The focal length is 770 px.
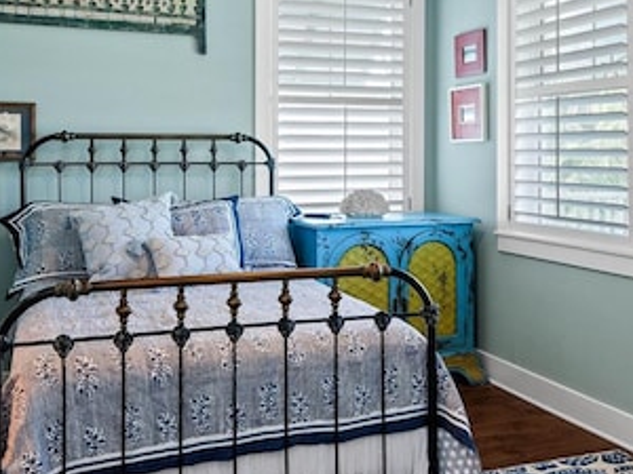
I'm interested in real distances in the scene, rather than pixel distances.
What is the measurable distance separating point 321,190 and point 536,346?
1.46 metres

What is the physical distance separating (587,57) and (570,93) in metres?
0.19

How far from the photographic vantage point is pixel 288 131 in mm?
4446

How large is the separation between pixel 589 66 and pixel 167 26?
217 centimetres

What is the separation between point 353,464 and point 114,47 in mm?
2585

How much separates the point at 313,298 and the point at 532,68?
5.85ft

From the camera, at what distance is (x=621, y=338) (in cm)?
345

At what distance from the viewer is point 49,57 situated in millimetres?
3894

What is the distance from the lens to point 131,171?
13.5 feet

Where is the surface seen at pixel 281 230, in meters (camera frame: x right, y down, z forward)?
(-0.18, -0.04, 3.90)

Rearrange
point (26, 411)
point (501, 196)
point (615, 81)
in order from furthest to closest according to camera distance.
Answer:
point (501, 196) > point (615, 81) > point (26, 411)

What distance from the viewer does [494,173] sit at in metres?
4.21

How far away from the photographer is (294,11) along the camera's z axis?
14.4 ft

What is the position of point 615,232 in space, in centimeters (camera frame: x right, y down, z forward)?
(132, -3, 347)

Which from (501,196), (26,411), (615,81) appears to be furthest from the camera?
(501,196)

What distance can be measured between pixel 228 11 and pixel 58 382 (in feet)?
8.71

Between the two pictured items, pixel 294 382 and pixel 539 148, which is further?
pixel 539 148

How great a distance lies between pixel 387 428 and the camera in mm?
2530

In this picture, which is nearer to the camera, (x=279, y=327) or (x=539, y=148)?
(x=279, y=327)

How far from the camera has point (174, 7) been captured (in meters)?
4.10

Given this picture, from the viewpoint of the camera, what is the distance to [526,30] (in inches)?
155

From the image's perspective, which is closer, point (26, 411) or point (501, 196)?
point (26, 411)

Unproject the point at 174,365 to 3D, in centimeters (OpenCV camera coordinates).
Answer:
(-42, 37, 229)
